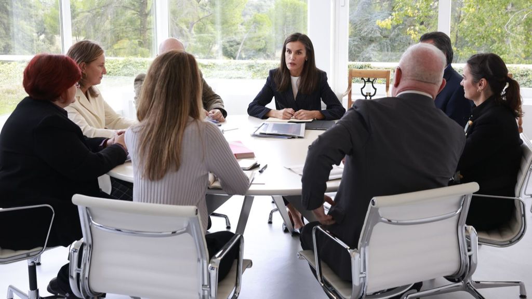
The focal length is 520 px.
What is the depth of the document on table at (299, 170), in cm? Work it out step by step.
Edge pixels: (285, 167), (343, 168)
Actual span ≈ 26.0 cm
Apparent span = √((343 − 285)² + (168 − 167)²) = 58 px
Distance = focal length × actual span / apparent span = 520 × 26.0 / 58 = 233.1 cm
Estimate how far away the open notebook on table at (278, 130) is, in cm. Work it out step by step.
Edge pixels: (256, 129), (305, 131)
Actual span ≈ 29.9 cm
Apparent span = √((305 − 256)² + (131 − 129)²) = 49 px
Distance = focal length × actual span / apparent span = 520 × 29.9 / 49 = 317.3 cm
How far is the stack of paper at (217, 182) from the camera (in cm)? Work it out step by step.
Edge pixels: (208, 181), (255, 178)
Actual span ≈ 19.0 cm
Apparent span = √((255 − 208)² + (181 − 178)²) = 47 px
Distance = focal length × actual span / apparent span = 520 × 19.0 / 47 = 210.2 cm
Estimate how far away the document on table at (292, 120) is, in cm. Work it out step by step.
Edge pixels: (265, 119), (311, 121)
Actual span ≈ 32.6 cm
Apparent span = √((311 − 265)² + (121 − 119)²) = 46 px
Distance = focal length × actual span / apparent span = 520 × 32.6 / 46 = 368.5 cm
